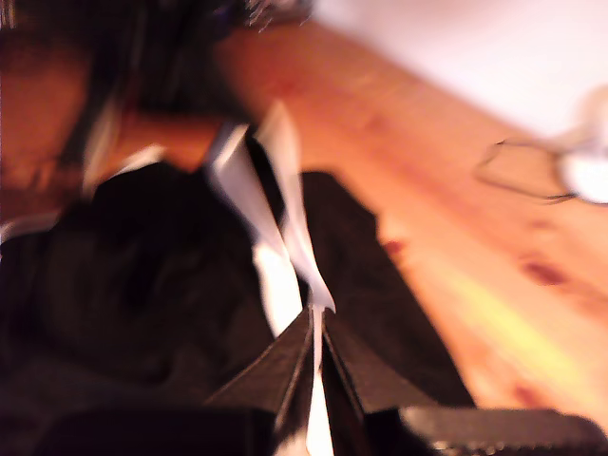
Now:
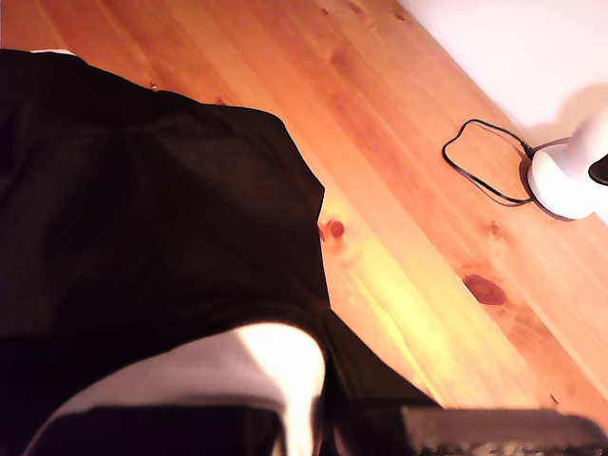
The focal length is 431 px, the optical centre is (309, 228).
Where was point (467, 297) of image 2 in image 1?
[525, 283]
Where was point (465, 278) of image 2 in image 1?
[520, 268]
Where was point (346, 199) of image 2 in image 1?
[399, 224]
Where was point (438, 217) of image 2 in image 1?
[483, 224]
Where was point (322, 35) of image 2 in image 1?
[354, 112]
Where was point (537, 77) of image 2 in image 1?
[544, 96]
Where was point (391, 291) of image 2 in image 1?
[454, 286]
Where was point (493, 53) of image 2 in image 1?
[501, 88]
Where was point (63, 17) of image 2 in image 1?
[170, 145]
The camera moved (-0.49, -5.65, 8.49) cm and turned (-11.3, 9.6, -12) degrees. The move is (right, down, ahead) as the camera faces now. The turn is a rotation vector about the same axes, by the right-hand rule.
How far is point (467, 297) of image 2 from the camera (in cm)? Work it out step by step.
In image 1: (525, 283)
Lens distortion: small
Corrected for the turn = (525, 283) rotated by (11.3, -9.6, 12) degrees = (433, 230)
Parallax in y = 230 - 297 = -67 px
Pixels from centre = 230 - 228 = 2 px
Depth = (focal length · move down - pixels from centre · move ahead) / parallax = (431 · (-5.65) - 2 · 8.49) / (-67) = (-2435.15 - 16.98) / (-67) = -2452.13 / (-67) = 36.6 cm
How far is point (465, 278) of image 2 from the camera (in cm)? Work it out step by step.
In image 1: (520, 268)
Lens distortion: small
Corrected for the turn = (520, 268) rotated by (11.3, -9.6, 12) degrees = (432, 216)
Parallax in y = 216 - 278 = -62 px
Pixels from centre = 216 - 228 = -12 px
Depth = (focal length · move down - pixels from centre · move ahead) / parallax = (431 · (-5.65) - (-12) · 8.49) / (-62) = (-2435.15 - (-101.88)) / (-62) = -2333.27 / (-62) = 37.6 cm
